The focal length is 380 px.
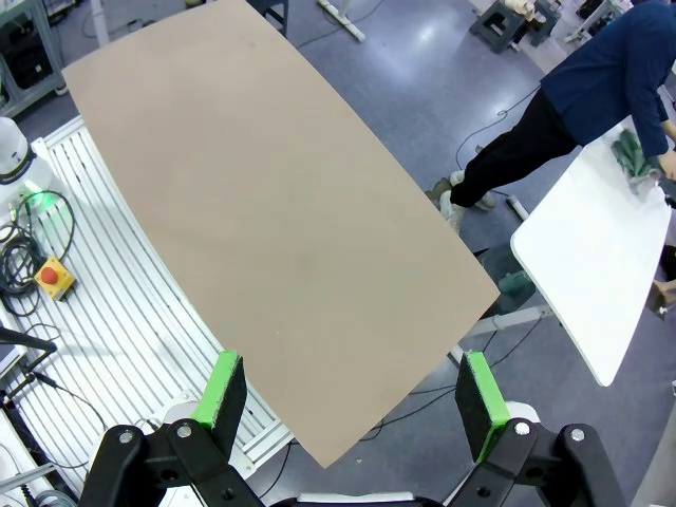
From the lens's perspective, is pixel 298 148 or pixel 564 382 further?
pixel 564 382

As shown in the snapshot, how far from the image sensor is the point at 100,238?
0.819 metres

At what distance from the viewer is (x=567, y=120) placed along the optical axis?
1152 millimetres

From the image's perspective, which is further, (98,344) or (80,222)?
(80,222)

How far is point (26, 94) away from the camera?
141.6 cm

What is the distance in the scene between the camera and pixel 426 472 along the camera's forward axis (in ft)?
5.238

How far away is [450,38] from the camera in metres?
2.601

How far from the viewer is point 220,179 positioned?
79.8 centimetres

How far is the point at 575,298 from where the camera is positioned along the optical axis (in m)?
1.000

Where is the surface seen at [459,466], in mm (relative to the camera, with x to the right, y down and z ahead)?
(597, 1017, 1645)

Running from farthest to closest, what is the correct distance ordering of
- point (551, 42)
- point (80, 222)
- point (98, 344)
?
point (551, 42) > point (80, 222) > point (98, 344)

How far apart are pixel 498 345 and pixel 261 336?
1.565 m

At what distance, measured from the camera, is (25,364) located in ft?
2.106

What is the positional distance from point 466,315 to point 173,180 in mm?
734

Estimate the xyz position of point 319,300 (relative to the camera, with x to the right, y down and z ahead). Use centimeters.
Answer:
(-4.0, 8.1, 78.2)

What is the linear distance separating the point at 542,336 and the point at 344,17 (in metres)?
2.405

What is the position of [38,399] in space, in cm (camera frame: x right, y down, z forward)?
(-71.1, 32.8, 66.0)

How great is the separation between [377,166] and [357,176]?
66 millimetres

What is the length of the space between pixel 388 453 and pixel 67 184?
5.321 feet

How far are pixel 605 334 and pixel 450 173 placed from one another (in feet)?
4.489

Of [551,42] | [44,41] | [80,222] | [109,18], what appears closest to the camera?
[80,222]

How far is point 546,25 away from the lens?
2863mm

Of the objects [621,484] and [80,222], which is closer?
[80,222]
